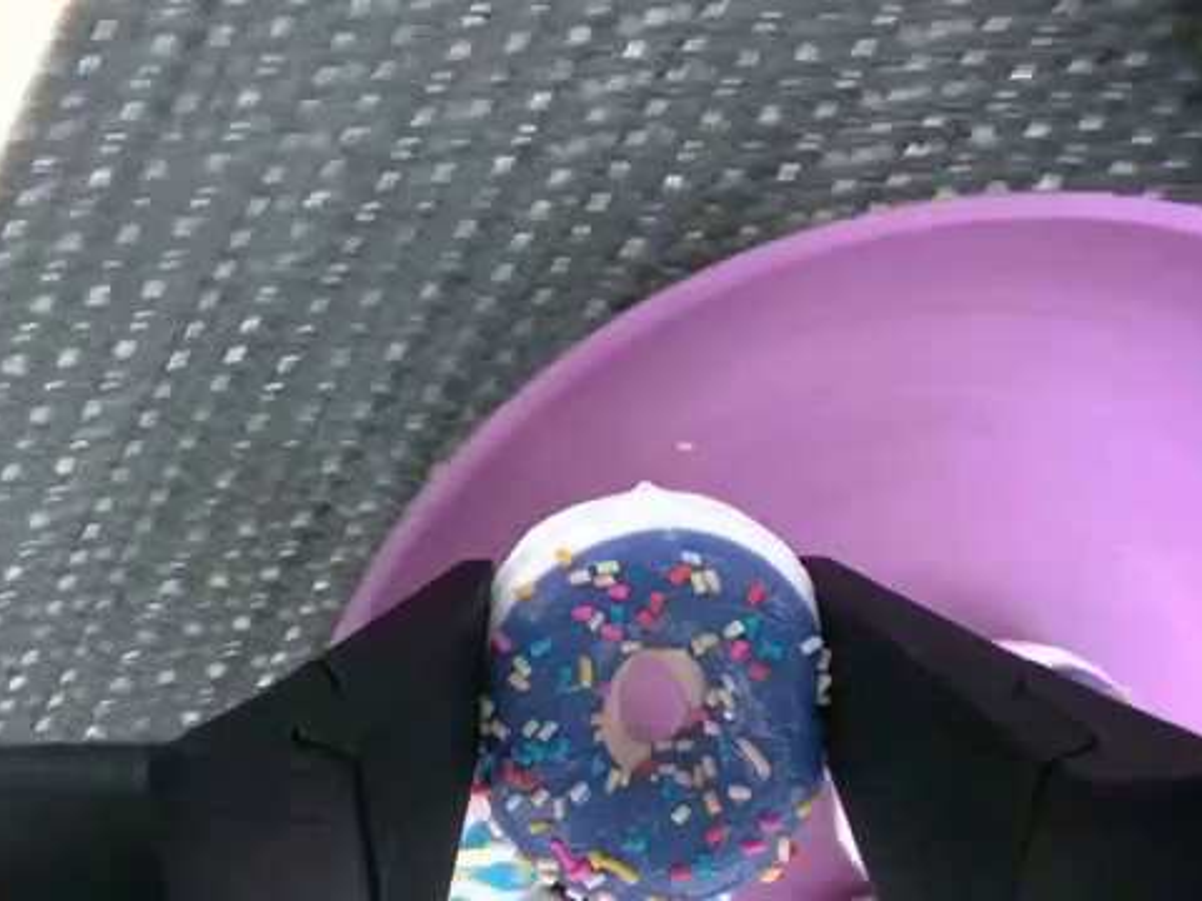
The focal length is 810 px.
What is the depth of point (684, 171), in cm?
11.8
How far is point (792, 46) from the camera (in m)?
0.115
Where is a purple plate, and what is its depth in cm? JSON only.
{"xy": [1017, 391], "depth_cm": 11.9}
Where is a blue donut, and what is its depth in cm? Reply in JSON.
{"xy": [674, 827], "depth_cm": 8.7}
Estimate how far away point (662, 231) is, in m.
0.120
